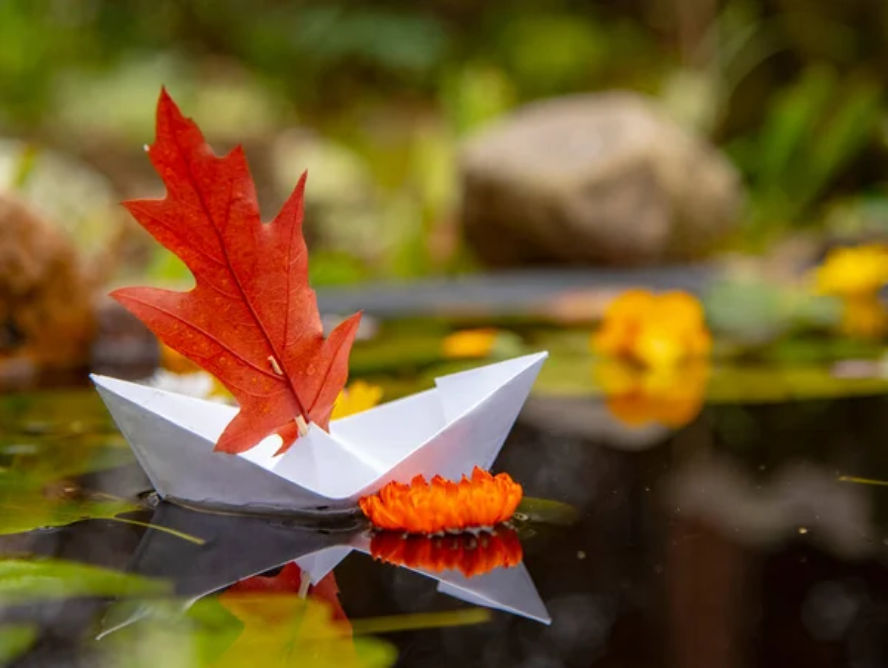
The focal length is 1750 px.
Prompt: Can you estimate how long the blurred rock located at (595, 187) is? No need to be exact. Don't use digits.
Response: Eleven inches.

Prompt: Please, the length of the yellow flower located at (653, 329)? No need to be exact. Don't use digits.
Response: Two inches.

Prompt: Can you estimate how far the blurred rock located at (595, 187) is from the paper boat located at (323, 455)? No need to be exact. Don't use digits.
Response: Forty-eight inches.

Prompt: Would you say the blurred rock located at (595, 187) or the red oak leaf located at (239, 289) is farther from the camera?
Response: The blurred rock.

